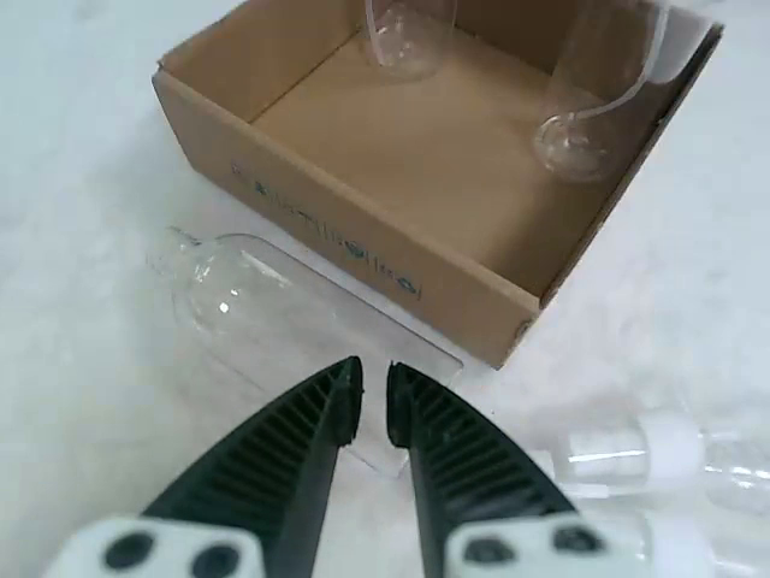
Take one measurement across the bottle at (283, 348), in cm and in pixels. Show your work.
Actual size: about 5.0 cm
Edge pixels: (260, 387), (327, 280)
Size in the image = sqrt((327 - 260)^2 + (387 - 280)^2) = 126 px
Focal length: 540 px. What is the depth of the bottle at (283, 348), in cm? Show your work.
Distance = focal length * actual size / size in the image = 540 * 5.0 / 126 = 21.4 cm
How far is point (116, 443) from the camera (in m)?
0.189
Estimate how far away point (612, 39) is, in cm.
23.2
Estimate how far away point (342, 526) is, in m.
0.177
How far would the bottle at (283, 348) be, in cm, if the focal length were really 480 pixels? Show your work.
Distance = focal length * actual size / size in the image = 480 * 5.0 / 126 = 19.0 cm
